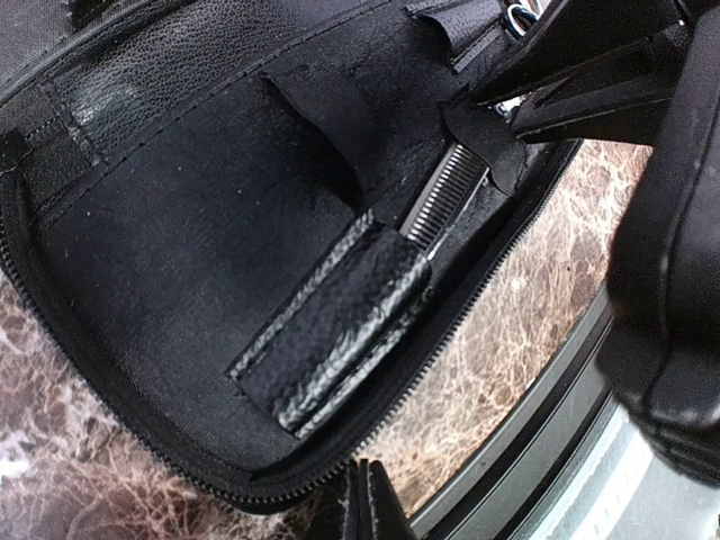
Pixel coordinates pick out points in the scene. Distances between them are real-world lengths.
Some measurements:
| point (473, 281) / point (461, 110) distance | 57 millimeters |
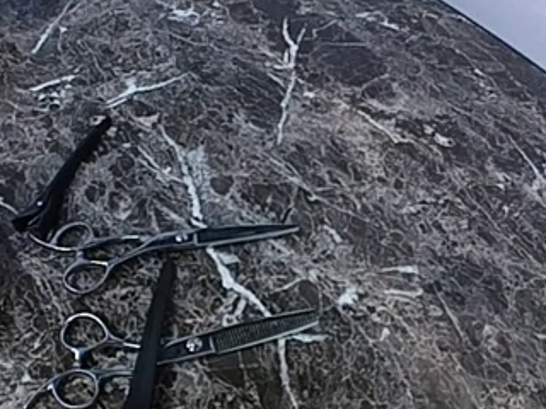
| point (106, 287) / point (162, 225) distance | 55 millimeters |
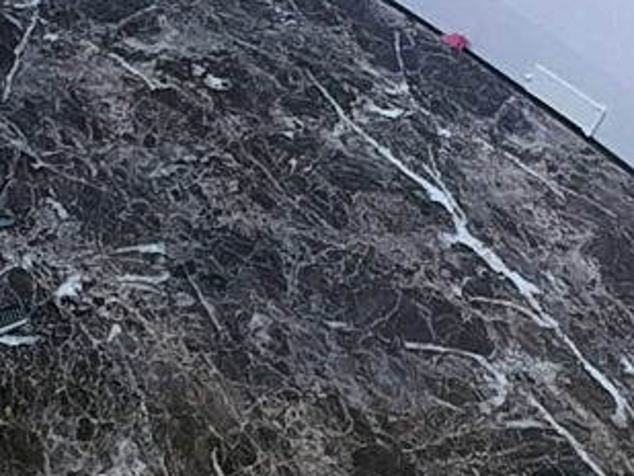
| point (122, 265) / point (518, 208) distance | 229 millimeters |
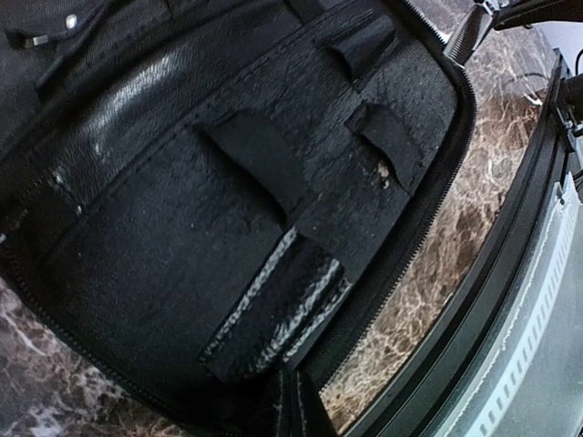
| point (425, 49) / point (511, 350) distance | 202 millimeters |
